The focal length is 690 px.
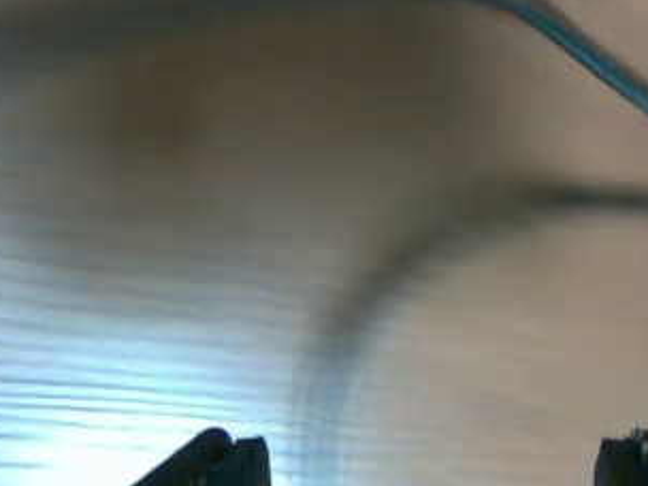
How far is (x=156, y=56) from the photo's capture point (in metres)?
0.149

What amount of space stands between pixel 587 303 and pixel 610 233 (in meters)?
0.020

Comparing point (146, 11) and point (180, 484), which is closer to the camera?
point (180, 484)

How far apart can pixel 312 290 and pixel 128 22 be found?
6.9 centimetres

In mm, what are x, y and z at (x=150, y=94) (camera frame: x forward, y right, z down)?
(150, -35, -31)

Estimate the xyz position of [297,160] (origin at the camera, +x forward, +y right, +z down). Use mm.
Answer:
(159, -5, -19)

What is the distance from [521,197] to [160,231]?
87 millimetres

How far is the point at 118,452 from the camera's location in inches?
6.24

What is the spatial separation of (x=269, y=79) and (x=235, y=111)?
0.010 meters

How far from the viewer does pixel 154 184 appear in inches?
6.01

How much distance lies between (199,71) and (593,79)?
0.327 feet

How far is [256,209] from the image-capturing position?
0.158m

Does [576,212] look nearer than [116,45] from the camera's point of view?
No

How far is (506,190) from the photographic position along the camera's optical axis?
6.77 inches

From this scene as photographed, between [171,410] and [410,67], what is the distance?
0.095 meters

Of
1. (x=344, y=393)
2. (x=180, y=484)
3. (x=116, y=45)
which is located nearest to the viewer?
(x=180, y=484)

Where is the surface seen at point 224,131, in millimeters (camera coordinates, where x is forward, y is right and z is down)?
(154, -21, -24)

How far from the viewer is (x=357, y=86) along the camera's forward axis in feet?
0.524

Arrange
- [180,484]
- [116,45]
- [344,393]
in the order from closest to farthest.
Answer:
1. [180,484]
2. [116,45]
3. [344,393]

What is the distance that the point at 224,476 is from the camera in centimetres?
9.2

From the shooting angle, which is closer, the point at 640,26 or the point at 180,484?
the point at 180,484

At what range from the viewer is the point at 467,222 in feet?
0.560

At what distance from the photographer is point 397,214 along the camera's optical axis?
0.166 metres
